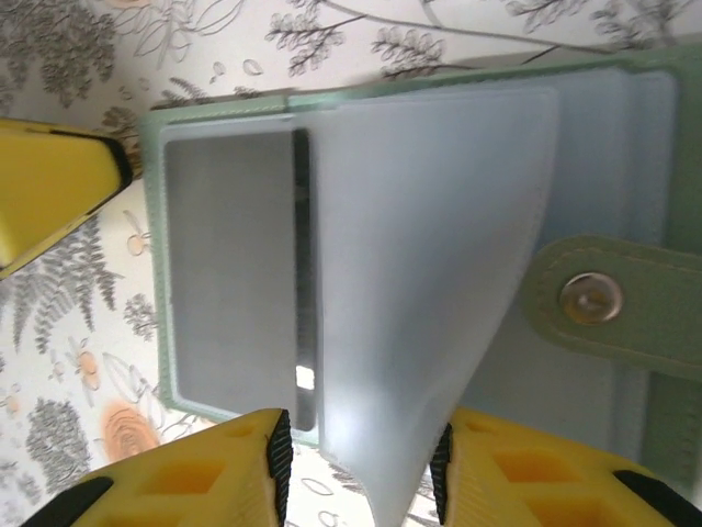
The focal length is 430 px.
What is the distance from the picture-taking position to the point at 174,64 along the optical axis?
14.0 centimetres

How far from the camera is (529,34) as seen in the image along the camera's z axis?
0.094 meters

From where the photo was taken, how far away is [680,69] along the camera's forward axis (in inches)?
3.25

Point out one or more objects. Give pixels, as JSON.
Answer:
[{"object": "raised clear sleeve", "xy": [427, 240]}]

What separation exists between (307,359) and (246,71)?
0.088m

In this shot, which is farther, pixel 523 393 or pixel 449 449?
pixel 523 393

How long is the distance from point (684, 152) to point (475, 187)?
40 millimetres

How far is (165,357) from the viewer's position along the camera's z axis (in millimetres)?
162

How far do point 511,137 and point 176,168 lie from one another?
10.3 cm

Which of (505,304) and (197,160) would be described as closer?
(505,304)

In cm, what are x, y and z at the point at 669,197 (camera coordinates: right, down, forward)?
(6.2, -1.3, 8.4)

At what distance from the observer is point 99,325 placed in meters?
0.181

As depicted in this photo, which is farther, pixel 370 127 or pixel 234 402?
pixel 234 402

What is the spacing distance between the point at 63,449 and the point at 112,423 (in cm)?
4.9

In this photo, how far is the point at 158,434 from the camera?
6.83 inches

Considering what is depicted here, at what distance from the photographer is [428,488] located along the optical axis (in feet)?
0.399

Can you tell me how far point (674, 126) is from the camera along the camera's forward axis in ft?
0.273

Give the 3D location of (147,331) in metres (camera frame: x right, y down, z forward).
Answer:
(-0.081, 0.027, 0.167)
